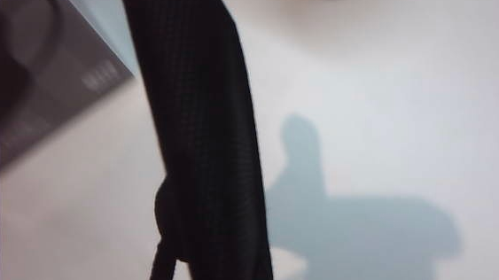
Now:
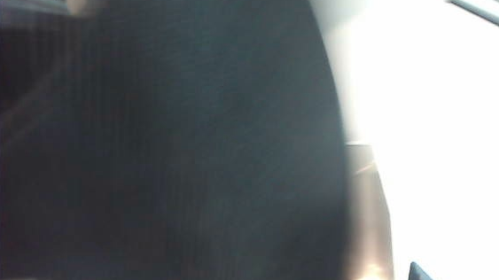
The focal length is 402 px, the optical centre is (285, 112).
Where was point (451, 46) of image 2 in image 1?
out of view
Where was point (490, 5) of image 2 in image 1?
out of view
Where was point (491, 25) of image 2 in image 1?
out of view
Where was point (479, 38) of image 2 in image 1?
out of view
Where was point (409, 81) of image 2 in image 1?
out of view
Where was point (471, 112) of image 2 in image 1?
out of view
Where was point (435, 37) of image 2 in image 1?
out of view
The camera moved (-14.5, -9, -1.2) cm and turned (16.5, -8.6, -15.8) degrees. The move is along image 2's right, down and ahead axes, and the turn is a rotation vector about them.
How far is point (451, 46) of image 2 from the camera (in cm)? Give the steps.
Same point in image 1: out of view, so can't triangulate
Estimated depth ≈ 44.7 cm
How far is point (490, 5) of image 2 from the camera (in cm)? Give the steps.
Same point in image 1: out of view, so can't triangulate
Estimated depth ≈ 48.9 cm
